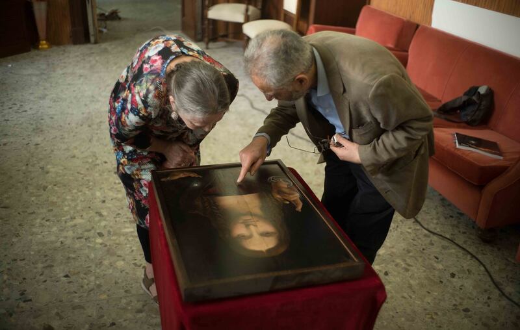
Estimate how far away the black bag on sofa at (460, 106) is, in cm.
305.5
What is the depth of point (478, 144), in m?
2.707
